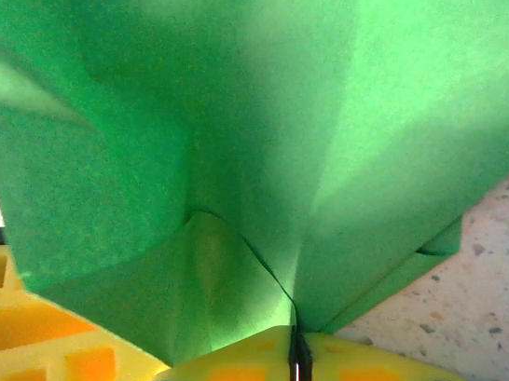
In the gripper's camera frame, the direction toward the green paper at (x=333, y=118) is up.
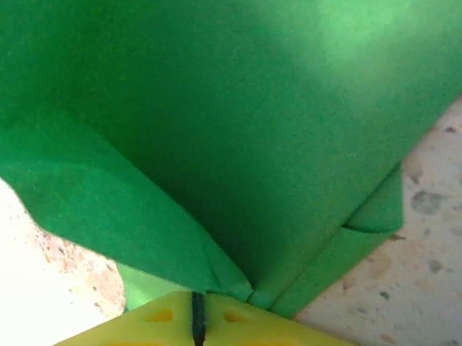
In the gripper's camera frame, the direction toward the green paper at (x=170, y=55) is up.
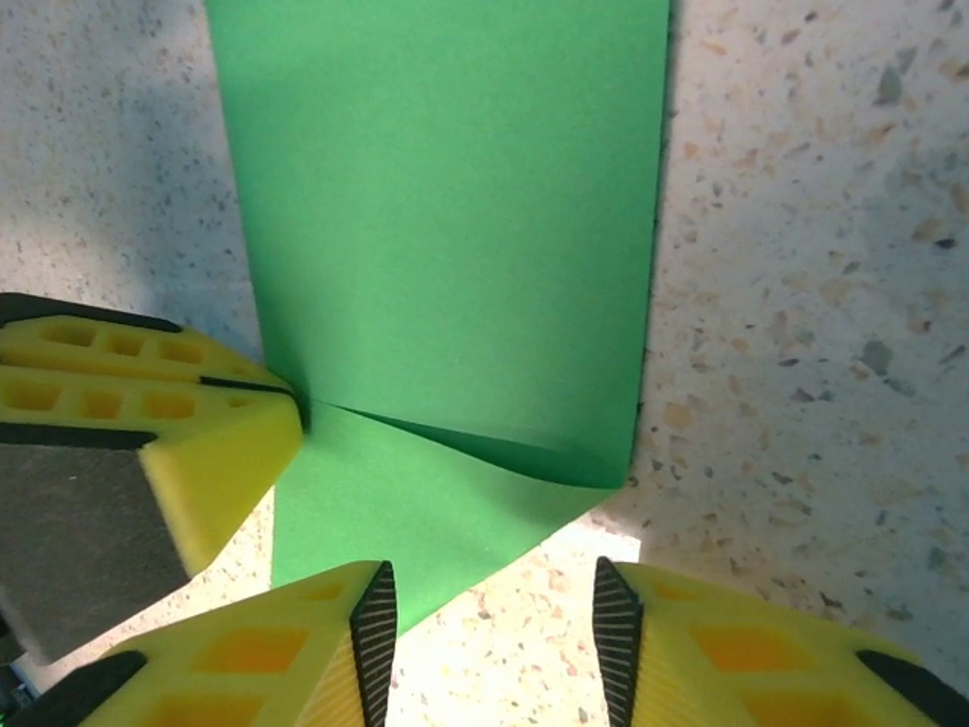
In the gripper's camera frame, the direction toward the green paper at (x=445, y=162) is up.
